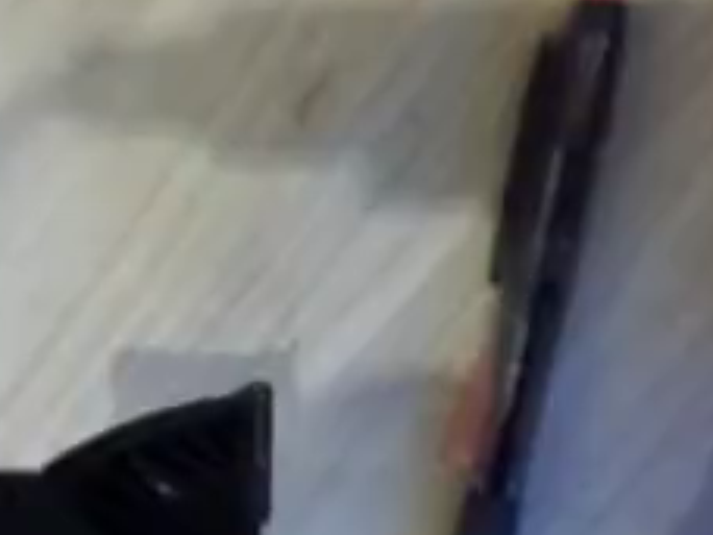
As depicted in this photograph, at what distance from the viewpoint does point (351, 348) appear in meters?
0.228

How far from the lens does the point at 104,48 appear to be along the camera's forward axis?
0.231 metres

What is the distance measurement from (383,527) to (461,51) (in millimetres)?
95

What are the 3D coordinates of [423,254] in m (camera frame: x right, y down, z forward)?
(0.013, -0.002, 0.226)

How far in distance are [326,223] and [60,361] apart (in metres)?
0.063

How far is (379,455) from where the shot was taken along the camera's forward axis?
22.7cm

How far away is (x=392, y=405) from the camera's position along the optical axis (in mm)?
227

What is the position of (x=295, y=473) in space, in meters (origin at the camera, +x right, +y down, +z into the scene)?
(-0.012, 0.042, 0.229)

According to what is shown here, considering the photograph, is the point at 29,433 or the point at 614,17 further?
the point at 29,433

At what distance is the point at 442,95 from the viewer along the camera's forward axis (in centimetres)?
22.5

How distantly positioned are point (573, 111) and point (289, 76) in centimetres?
5.5

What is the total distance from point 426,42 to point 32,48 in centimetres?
8.0

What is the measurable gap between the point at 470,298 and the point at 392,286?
15mm

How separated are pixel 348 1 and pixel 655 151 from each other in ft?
0.213

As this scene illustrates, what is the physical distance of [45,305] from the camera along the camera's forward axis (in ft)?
0.765

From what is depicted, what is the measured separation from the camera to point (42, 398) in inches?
9.20

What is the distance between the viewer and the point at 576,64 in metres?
0.213

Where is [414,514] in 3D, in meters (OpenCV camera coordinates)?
(0.011, 0.050, 0.227)

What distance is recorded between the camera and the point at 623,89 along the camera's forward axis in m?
0.222
